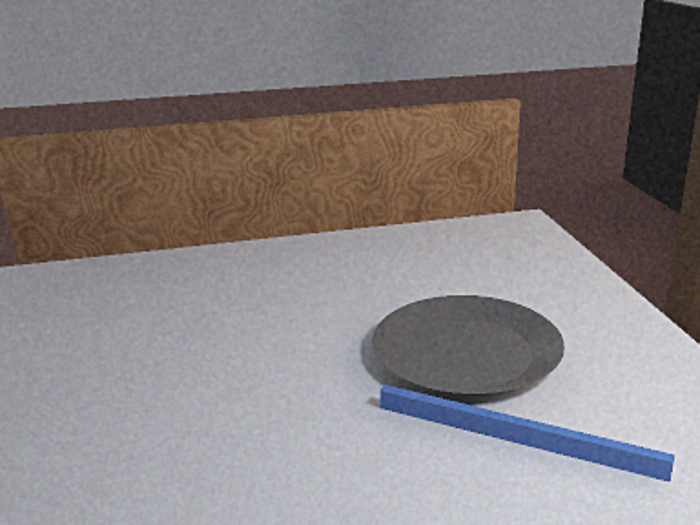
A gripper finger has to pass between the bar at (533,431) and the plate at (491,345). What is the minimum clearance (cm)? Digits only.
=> 1.2
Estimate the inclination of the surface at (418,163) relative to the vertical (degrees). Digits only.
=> 0
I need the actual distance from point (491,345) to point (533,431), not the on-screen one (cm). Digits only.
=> 16.7
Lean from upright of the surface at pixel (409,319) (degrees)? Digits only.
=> 63
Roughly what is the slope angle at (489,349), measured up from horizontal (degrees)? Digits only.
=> 0
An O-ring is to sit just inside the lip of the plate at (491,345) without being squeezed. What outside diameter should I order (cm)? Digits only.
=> 19.7
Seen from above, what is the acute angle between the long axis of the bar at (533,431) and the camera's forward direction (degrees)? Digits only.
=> 62
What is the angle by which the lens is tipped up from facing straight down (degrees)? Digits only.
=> 65
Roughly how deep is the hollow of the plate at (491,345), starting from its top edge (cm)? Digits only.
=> 1.5
